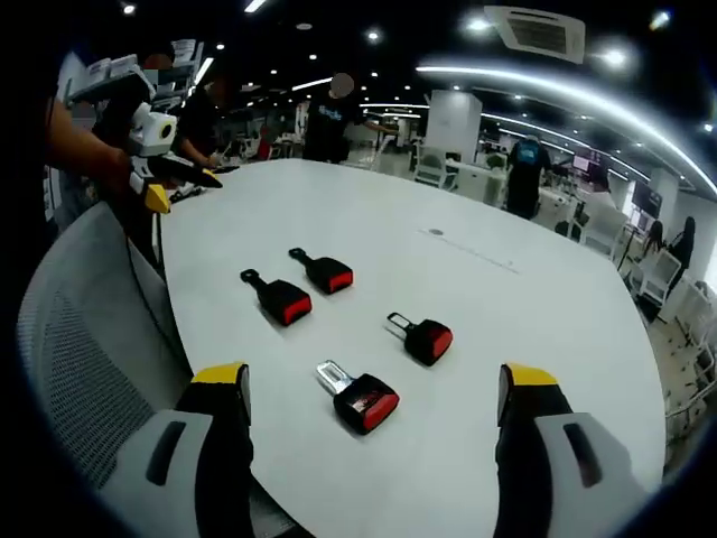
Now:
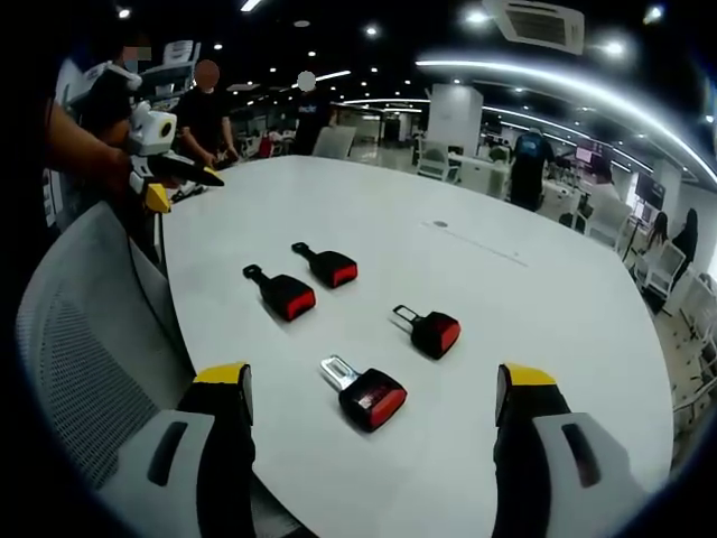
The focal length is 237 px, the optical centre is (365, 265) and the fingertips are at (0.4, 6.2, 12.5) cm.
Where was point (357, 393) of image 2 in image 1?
[350, 397]
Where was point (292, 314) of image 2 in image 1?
[289, 319]
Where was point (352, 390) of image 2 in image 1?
[346, 394]
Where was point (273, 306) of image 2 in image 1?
[270, 311]
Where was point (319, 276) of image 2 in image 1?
[316, 282]
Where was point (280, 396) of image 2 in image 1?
[276, 399]
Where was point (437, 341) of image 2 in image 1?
[430, 348]
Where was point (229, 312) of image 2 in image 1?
[225, 315]
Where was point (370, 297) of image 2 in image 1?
[365, 304]
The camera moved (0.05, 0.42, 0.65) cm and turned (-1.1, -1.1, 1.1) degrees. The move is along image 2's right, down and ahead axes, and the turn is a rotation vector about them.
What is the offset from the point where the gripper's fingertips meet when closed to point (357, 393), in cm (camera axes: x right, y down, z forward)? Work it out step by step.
In image 1: (350, 397)
Lens distortion: too large to triangulate
Depth by eye ~ 18.9 cm
Right of the camera ~ -0.8 cm
Down from the camera ~ 11.4 cm
Offset = (right, down, depth) - fingertips = (-0.8, 11.4, 18.9) - (0.4, 6.2, 12.5) = (-1.2, 5.2, 6.4) cm
Would closing now pinch that exact spot? no
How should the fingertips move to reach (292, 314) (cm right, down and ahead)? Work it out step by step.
In image 1: (289, 319)
Lens distortion: small
Corrected for the turn = (289, 319) rotated by (1.1, 1.1, -1.1) degrees = (295, 315)
Disparity in x = 295 - 292 = 3 px, too small to triangulate
Depth by eye ~ 29.4 cm
Right of the camera ~ -9.5 cm
Down from the camera ~ 6.4 cm
Offset = (right, down, depth) - fingertips = (-9.5, 6.4, 29.4) - (0.4, 6.2, 12.5) = (-9.9, 0.2, 16.9) cm
Would closing now pinch that exact spot? no
